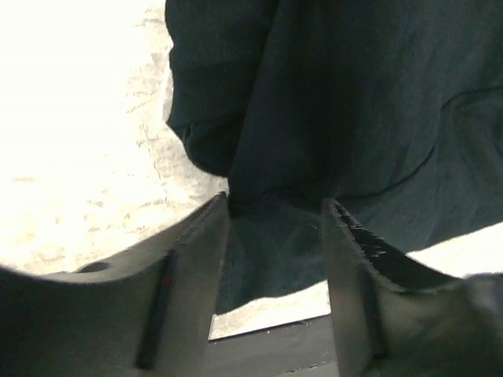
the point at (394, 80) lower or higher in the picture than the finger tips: higher
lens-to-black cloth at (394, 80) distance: 145 mm
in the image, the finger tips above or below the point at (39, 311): above
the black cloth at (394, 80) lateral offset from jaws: 49 mm right
